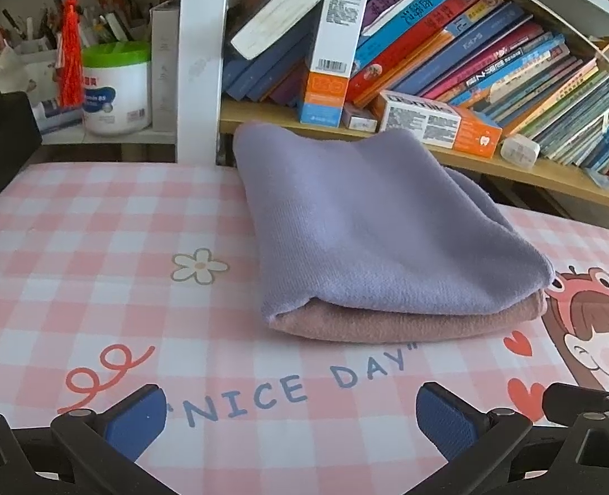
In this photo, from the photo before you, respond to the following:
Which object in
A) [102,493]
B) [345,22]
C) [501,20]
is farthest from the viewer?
[501,20]

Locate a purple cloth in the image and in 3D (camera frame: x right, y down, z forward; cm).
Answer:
[369, 225], at (4.1, -1.4, 26.4)

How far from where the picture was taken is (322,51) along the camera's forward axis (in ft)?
1.220

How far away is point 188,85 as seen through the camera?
0.351 meters

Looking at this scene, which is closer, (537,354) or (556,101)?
(537,354)

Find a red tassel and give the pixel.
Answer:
[70,52]

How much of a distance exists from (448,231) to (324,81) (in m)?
0.210

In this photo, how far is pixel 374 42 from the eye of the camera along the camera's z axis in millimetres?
419

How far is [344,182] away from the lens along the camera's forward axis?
30.6 cm

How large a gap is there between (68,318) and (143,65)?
304 mm

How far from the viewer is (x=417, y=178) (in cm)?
31.7

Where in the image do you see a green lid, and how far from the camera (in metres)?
(118, 54), 0.382 metres

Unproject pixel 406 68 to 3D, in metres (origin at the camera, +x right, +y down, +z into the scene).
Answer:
(0.113, -0.201, 0.428)

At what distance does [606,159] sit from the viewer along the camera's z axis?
0.517 meters

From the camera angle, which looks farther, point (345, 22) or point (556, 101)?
point (556, 101)

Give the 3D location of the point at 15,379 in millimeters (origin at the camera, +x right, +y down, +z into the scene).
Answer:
(-156, 68, 177)

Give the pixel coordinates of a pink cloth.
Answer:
(403, 324)

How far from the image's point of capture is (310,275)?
0.208 metres

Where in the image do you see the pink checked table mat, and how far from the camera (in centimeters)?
(68, 248), 26.9 centimeters

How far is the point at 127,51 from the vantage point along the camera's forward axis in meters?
0.389

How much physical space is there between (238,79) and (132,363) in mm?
338

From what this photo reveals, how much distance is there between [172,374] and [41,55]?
0.501 meters
